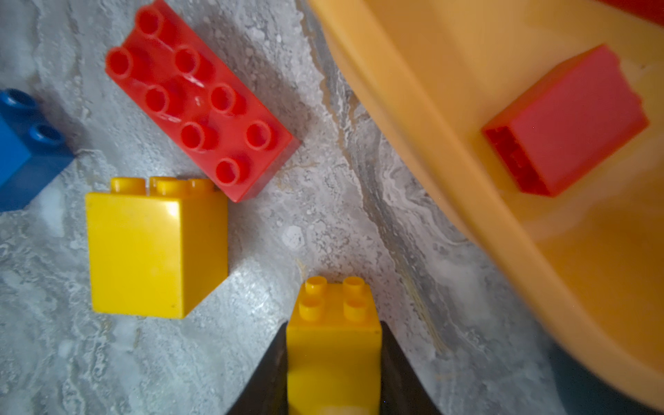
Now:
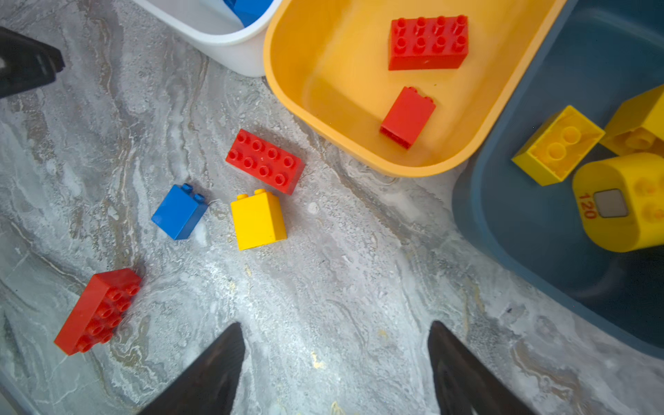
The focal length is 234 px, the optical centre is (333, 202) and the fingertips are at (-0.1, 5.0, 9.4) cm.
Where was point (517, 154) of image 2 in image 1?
out of view
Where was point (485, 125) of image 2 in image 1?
out of view
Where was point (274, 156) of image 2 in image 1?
[227, 106]
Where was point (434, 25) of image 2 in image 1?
out of view
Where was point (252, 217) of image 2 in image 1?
[132, 252]
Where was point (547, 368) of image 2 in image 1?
out of view
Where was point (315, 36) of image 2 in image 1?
out of view
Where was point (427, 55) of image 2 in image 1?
out of view
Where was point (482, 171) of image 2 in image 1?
out of view
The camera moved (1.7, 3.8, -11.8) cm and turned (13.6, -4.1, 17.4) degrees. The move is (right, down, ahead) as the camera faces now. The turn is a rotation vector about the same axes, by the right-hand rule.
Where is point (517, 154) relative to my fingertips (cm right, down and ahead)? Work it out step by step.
In image 1: out of view, so can't triangulate
Estimated depth ~ 19.0 cm
Right of the camera ~ 14.9 cm
Down from the camera ~ -3.6 cm
From the fingertips = (right, down, depth) - fingertips = (14.9, -3.6, 19.0) - (-0.1, 5.0, 9.4) = (15.0, -8.6, 9.6) cm
Would the fingertips close on that exact spot? no
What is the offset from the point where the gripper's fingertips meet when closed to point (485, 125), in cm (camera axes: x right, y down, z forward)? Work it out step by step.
In image 1: out of view, so can't triangulate
Estimated depth ~ 14.3 cm
Right of the camera ~ 9.3 cm
Down from the camera ~ -4.4 cm
From the fingertips = (right, down, depth) - fingertips = (9.3, -4.4, 14.3) - (-0.1, 5.0, 9.4) = (9.4, -9.4, 4.9) cm
Would the fingertips close on that exact spot? no
